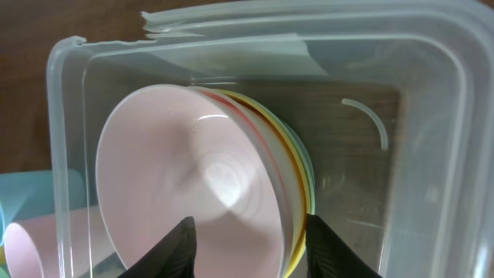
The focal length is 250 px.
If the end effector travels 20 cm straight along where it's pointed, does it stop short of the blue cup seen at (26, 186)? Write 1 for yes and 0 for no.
0

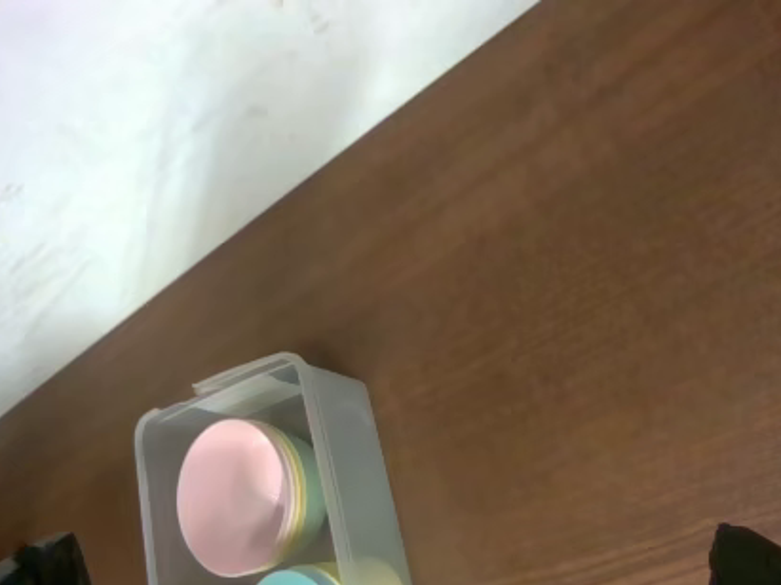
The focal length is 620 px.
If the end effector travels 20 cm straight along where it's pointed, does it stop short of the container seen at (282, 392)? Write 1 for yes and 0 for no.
1

